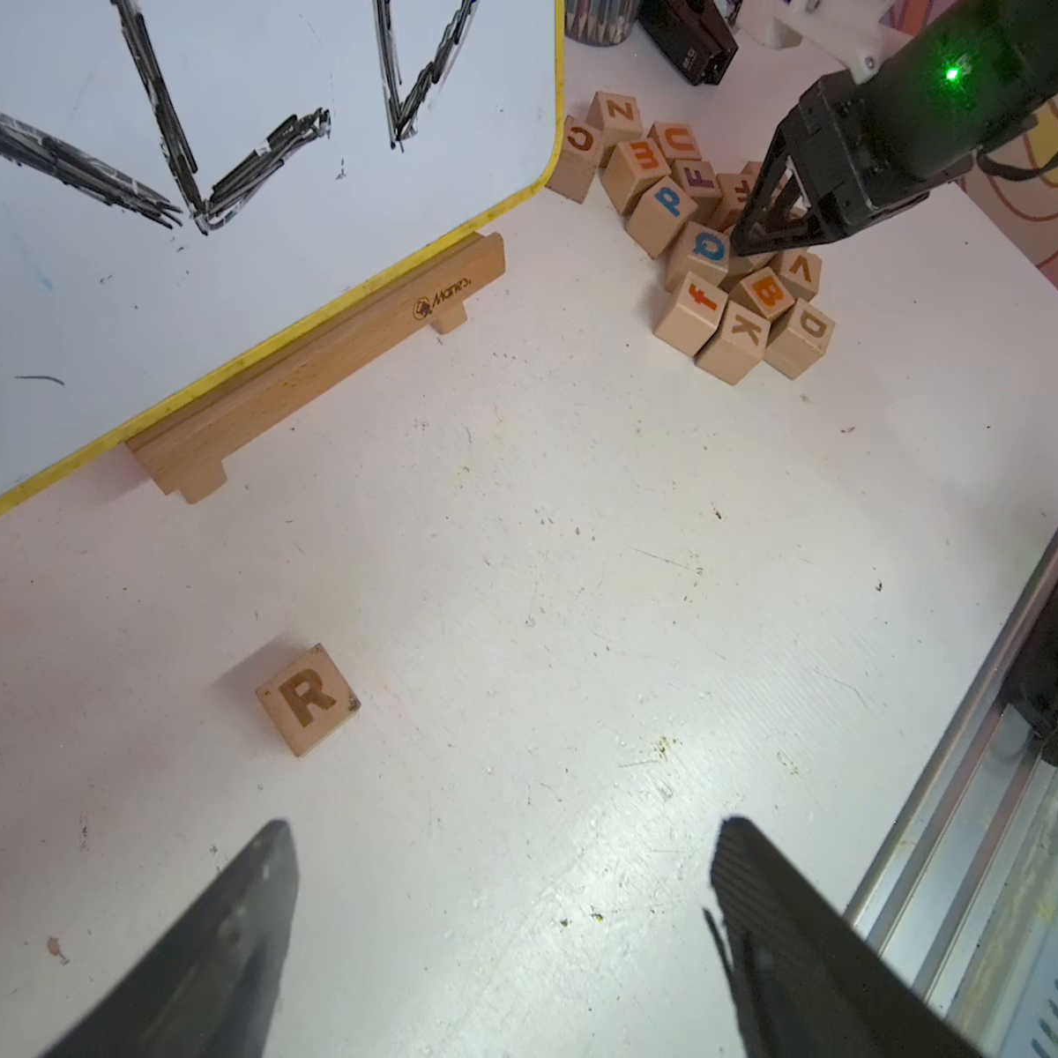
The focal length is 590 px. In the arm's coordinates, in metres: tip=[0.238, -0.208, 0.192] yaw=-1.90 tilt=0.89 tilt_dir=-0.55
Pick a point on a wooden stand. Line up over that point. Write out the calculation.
Wooden stand: pixel (182, 450)
Spot straight below the gripper: (395, 810)
Gap right in the image ~ -0.095 m
Gap up in the image ~ 0.122 m
Image right, in the arm's axes = (cos(yaw), sin(yaw)) = (cos(-1.90), sin(-1.90)) = (-0.323, -0.946)
Image up, in the arm's axes = (-sin(yaw), cos(yaw)) = (0.946, -0.323)
Move = gap right * image right + gap up * image up = -0.095 * (-0.323, -0.946) + 0.122 * (0.946, -0.323) = (0.146, 0.050) m
New position = tip + move = (0.238, -0.208) + (0.146, 0.050) = (0.384, -0.158) m
Distance to move = sqrt(0.146**2 + 0.050**2) = 0.154 m
Lined up already (within 0.02 m)? 0.154 >= 0.02, so no
